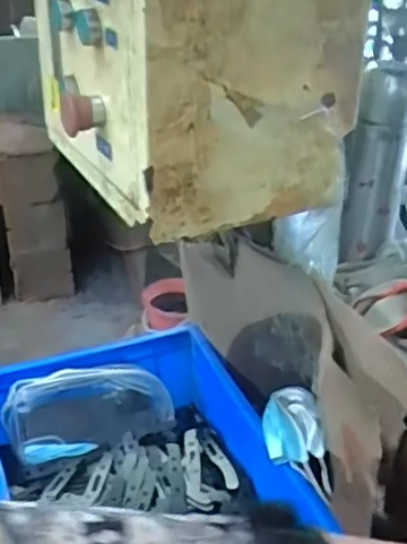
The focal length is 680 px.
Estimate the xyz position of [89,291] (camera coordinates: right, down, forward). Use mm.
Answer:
(-421, 71, 2495)

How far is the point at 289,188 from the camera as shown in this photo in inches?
23.85

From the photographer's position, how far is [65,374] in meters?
0.855

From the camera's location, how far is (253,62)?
529mm

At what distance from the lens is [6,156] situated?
2158 millimetres

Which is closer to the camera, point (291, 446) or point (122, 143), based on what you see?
point (122, 143)

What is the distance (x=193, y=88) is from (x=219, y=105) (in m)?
0.028

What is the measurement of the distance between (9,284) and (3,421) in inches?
67.43

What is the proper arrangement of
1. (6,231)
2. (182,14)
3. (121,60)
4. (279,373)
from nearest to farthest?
(182,14) → (121,60) → (279,373) → (6,231)

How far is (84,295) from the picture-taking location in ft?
8.179

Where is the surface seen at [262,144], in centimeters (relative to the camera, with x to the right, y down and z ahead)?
(5.0, -10.8, 57.1)

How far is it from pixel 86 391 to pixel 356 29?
543 millimetres

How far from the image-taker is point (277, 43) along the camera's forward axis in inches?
21.02

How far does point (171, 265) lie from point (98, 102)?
1661 millimetres

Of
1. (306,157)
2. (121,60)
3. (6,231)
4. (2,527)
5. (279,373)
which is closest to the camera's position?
(2,527)

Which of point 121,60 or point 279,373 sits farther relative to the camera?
point 279,373

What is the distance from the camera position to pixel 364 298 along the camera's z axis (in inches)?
25.93

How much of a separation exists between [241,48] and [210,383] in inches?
19.27

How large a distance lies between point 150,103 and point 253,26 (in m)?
0.100

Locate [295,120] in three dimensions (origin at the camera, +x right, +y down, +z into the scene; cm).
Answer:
(7.9, -12.9, 57.5)

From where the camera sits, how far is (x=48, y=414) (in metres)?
0.859

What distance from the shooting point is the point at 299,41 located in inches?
21.40

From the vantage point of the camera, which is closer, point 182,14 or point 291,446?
point 182,14
